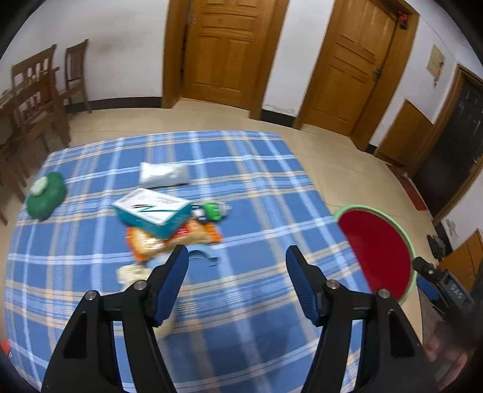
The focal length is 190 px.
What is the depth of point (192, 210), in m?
0.201
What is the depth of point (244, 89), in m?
1.649
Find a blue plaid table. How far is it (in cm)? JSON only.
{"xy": [257, 187], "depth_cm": 28.2}
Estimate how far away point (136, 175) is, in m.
0.259
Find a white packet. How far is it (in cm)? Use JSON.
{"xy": [163, 174], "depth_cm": 24.0}
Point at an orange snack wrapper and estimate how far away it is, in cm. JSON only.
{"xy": [171, 241], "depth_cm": 18.2}
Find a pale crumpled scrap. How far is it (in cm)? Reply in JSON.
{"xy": [130, 272], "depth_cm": 13.1}
